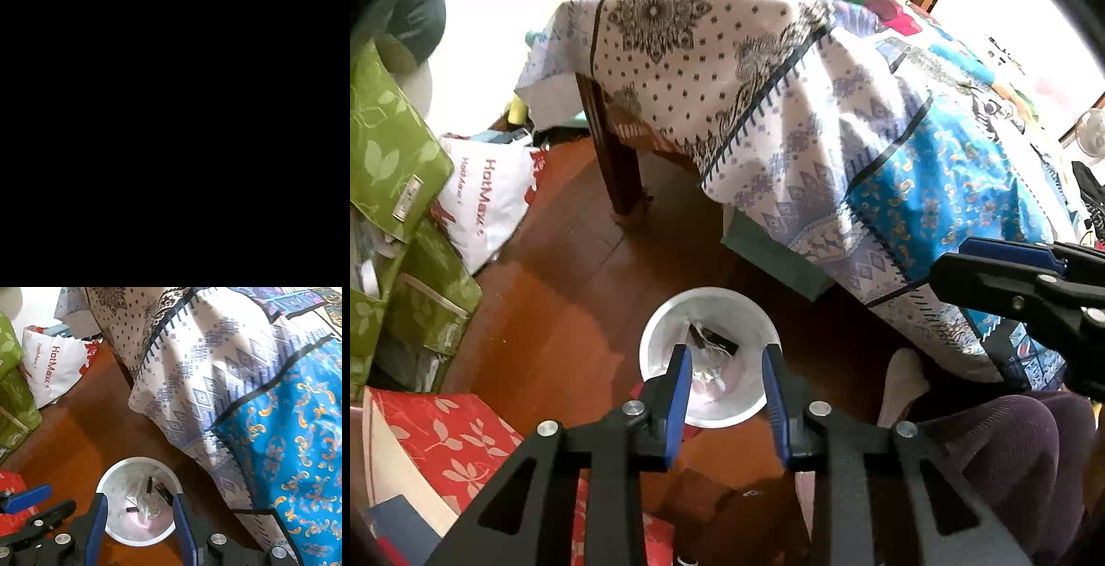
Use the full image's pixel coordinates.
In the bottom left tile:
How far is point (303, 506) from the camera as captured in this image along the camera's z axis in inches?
6.65

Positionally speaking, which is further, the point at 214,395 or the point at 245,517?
the point at 245,517

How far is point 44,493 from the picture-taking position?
0.165 m

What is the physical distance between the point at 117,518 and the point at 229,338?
45.8cm

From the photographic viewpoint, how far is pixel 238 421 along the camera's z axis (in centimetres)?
19.8

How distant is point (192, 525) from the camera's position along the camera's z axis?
86 mm

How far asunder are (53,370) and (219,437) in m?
0.661

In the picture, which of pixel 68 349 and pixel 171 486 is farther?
pixel 68 349

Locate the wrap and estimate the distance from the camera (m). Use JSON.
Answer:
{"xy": [144, 509], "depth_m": 0.528}

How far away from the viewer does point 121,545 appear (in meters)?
0.516

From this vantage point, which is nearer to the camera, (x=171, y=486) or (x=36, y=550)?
(x=36, y=550)

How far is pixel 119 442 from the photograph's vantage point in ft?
2.097

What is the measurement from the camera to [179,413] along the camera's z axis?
240 mm

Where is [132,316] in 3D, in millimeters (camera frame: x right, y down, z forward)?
(-45, -145, 242)

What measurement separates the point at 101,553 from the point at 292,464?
0.581m

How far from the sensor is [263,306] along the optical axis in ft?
0.561

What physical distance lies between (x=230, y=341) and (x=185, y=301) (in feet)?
0.184

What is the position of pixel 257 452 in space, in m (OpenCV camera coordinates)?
(0.084, 0.023, 0.186)
